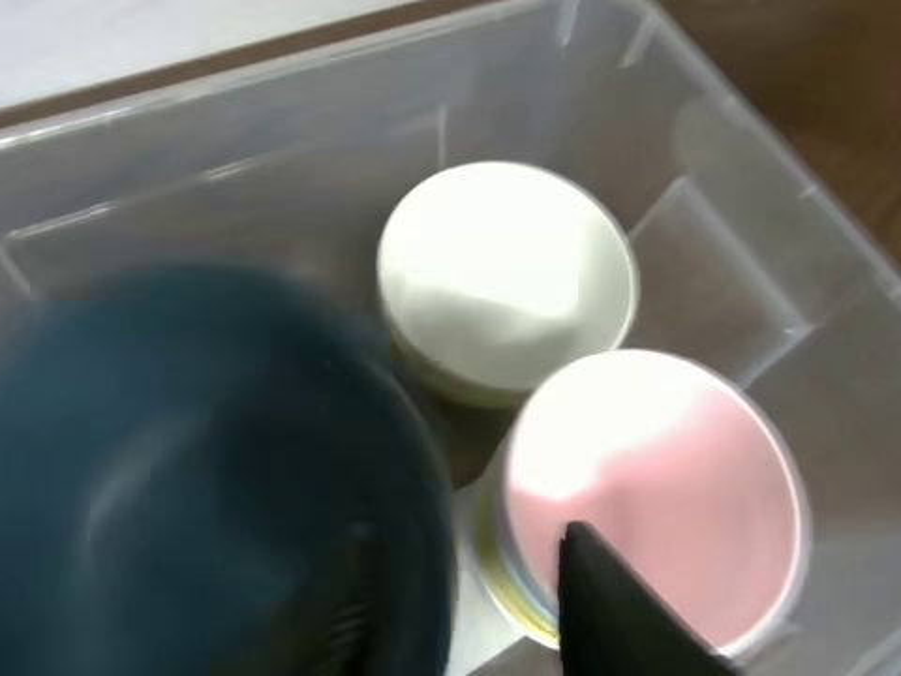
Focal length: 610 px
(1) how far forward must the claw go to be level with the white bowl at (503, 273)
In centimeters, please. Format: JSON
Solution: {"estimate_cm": 19.6}
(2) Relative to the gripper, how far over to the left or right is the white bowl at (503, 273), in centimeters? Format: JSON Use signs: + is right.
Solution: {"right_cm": 2.2}
